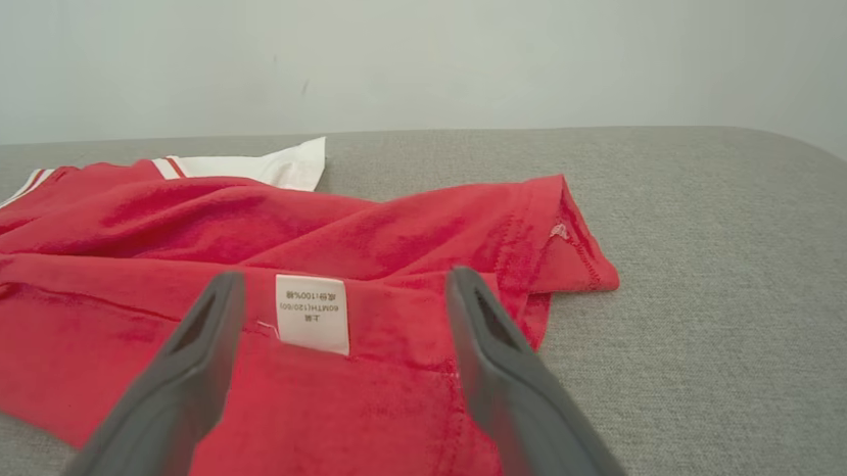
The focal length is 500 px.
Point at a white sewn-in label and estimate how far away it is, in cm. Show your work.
Pixel: (310, 297)
Endpoints: (277, 315), (346, 315)
Span in the image = 346 - 277 = 69 px
Physical span ≈ 2.6 cm
Depth = focal length × physical span / span in the image = 500 × 2.6 / 69 = 18.8 cm
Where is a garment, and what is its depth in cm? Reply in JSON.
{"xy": [33, 297], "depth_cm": 22.1}
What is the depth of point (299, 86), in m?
0.615
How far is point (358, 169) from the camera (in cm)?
37.0
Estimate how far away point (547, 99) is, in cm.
60.0
